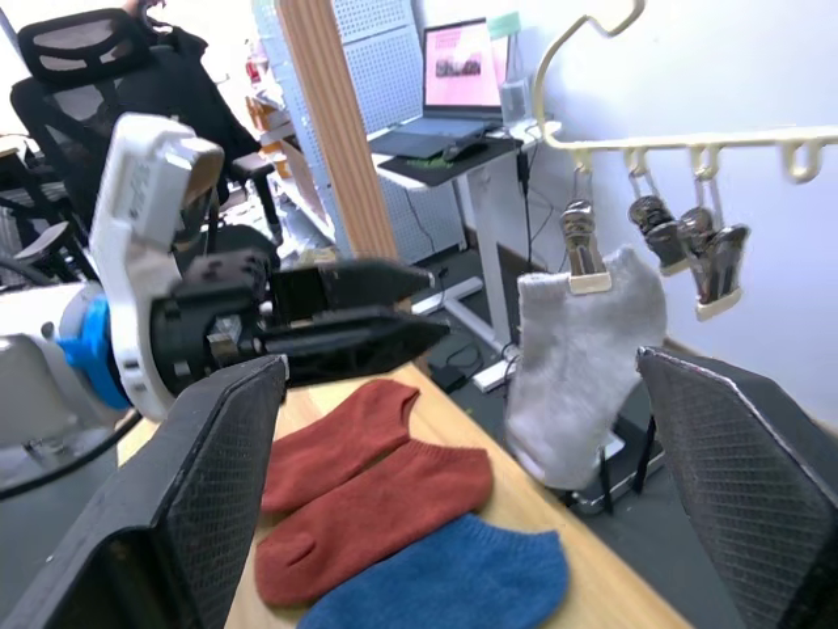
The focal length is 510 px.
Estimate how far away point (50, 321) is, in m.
0.198
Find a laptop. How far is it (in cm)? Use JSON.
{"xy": [464, 62], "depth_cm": 134.5}
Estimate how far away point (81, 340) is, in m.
0.195
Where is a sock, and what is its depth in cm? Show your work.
Location: (426, 484)
Edge pixels: (256, 580), (484, 451)
Size in the image = sqrt((484 - 256)^2 + (580 - 451)^2) = 262 px
Physical size: about 19.1 cm
Depth = focal length * physical size / size in the image = 510 * 19.1 / 262 = 37.2 cm
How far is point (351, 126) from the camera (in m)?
0.509
